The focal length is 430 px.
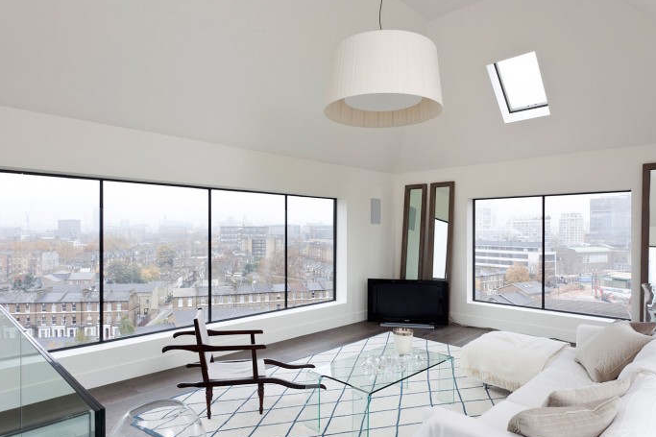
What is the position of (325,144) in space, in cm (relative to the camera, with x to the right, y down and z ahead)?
(-5, -111, 641)

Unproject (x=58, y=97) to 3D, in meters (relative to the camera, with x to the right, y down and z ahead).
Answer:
(-2.48, -1.11, 3.86)

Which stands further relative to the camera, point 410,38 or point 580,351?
point 580,351

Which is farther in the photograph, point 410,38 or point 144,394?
point 144,394

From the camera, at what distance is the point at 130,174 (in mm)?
4514

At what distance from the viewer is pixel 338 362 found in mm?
3836

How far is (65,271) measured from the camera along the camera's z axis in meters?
4.24

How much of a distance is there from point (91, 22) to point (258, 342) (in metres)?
4.13

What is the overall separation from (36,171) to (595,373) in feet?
16.9

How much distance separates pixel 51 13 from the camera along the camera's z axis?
3.33 m

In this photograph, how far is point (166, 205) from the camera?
5069mm

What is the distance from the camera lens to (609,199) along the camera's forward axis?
5.99 meters

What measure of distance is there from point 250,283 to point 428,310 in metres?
2.96

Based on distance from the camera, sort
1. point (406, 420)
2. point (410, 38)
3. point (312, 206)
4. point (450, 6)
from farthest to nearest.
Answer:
1. point (312, 206)
2. point (450, 6)
3. point (406, 420)
4. point (410, 38)

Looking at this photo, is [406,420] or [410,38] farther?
[406,420]

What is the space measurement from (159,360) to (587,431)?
4.18 meters

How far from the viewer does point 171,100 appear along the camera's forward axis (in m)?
4.50

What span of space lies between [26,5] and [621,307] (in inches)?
289

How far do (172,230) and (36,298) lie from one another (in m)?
1.55

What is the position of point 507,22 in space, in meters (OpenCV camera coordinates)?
(2.13, -2.33, 5.18)

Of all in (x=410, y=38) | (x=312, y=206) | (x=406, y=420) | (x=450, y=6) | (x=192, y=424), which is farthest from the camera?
(x=312, y=206)

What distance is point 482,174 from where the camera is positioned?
699 centimetres

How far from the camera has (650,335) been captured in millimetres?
3571
